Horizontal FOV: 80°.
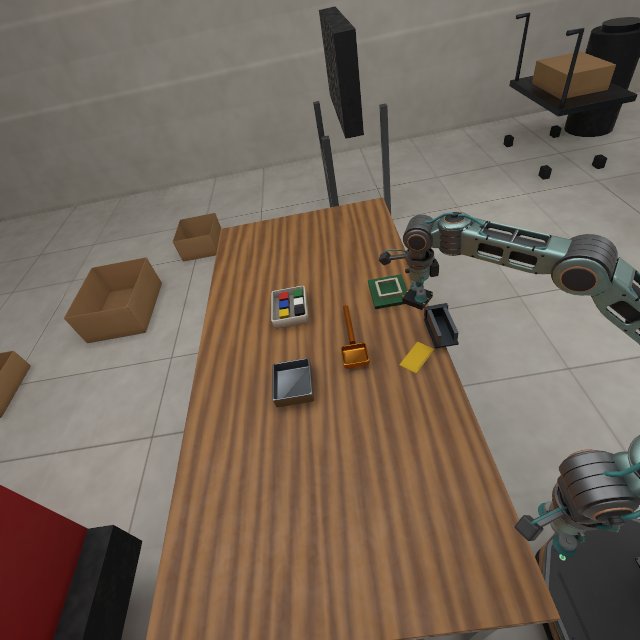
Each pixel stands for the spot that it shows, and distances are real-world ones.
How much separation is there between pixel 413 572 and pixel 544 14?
5.073m

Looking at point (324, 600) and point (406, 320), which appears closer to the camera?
point (324, 600)

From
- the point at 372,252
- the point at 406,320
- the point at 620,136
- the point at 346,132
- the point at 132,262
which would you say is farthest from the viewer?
the point at 620,136

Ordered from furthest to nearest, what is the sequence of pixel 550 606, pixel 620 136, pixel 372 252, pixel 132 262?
1. pixel 620 136
2. pixel 132 262
3. pixel 372 252
4. pixel 550 606

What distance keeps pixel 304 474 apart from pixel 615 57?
4.462m

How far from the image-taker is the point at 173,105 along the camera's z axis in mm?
4076

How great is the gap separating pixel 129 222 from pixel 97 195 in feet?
3.020

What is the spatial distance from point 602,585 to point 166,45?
4.953 metres

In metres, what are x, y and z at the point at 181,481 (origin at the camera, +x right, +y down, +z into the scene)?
(-0.406, 0.473, 1.115)

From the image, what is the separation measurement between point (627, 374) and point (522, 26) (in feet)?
12.317

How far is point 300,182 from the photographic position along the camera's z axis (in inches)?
165.52

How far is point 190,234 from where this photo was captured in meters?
3.709

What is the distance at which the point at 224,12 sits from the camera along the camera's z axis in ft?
11.711

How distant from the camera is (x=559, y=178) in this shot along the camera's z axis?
11.213ft

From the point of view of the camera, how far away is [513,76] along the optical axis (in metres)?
4.158

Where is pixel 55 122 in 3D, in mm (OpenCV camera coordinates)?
(-2848, -2127, 4095)

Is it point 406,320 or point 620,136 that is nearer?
point 406,320

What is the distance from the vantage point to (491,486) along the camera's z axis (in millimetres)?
968

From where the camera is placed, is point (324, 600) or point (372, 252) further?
point (372, 252)

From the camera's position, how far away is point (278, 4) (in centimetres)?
356.2

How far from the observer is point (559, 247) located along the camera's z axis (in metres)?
0.740

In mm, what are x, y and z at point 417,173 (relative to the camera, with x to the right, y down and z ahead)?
(1003, -1506, 3910)

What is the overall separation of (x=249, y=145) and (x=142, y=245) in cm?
171.9
